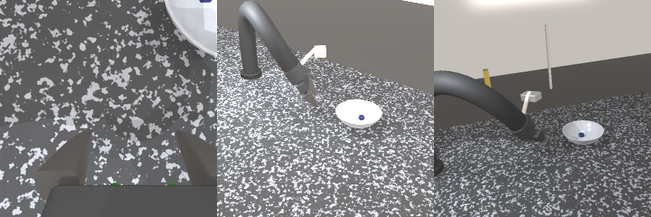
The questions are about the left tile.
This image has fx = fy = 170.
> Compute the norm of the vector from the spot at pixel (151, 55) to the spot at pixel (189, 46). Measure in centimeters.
About 4.5 centimeters, straight-line.
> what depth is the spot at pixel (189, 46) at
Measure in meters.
Its depth is about 0.191 meters.
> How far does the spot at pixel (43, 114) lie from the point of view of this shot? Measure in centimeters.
Depth: 18.6 centimeters.
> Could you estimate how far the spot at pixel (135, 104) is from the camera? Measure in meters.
Looks like 0.188 meters.
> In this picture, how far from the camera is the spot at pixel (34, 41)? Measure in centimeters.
18.8 centimeters from the camera.
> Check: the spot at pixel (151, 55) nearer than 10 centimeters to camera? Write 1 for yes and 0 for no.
0
